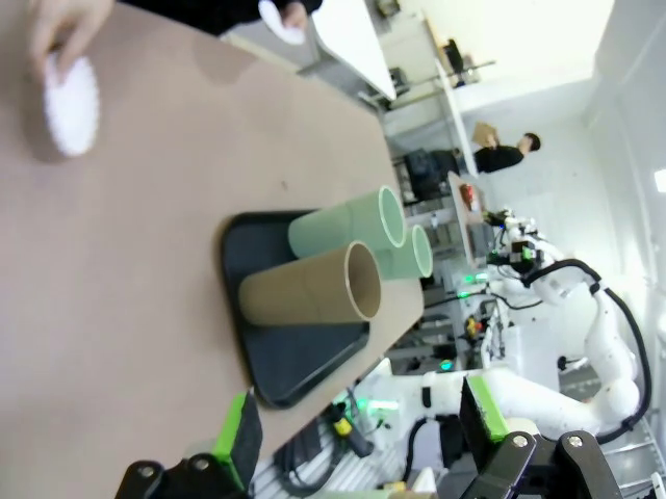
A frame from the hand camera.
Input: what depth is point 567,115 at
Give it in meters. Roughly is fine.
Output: 3.77
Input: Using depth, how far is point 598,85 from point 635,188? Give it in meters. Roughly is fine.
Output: 1.19
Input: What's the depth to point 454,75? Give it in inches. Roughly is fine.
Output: 145
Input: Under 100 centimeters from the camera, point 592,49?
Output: No.
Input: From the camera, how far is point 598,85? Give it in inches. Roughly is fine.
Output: 122
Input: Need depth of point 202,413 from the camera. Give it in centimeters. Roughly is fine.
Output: 37
